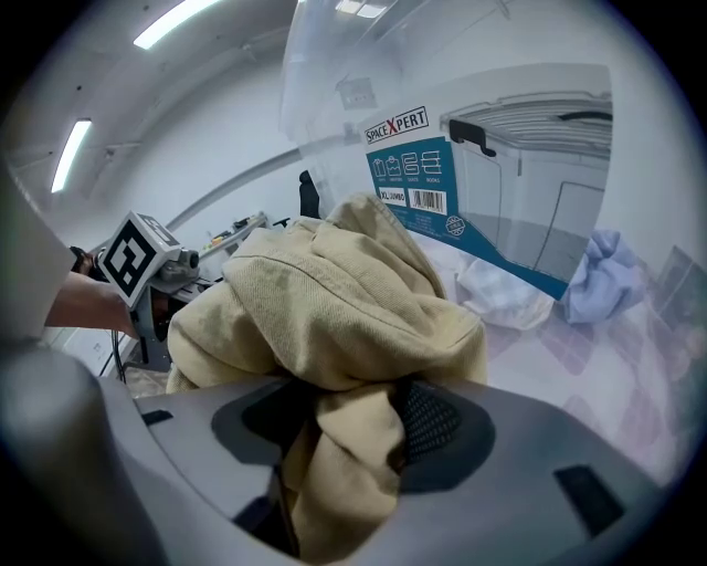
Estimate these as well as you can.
- Estimate how far from the lens the spot at pixel <276, 169> is. I need it in feet. No need to be exact. Just the number.
= 6
- Is the spot at pixel <260, 219> further away from the camera than the spot at pixel <310, 199>?
= yes
- Camera distance of the spot at pixel <284, 153> (feet)? No need to be exact. Just the number.
= 6
- what depth is the spot at pixel <227, 182> at
I need it in feet. No need to be exact. Just the number.
= 6
- Which is nearer in depth, the spot at pixel <215, 264> or the spot at pixel <224, 168>?
= spot at pixel <224, 168>
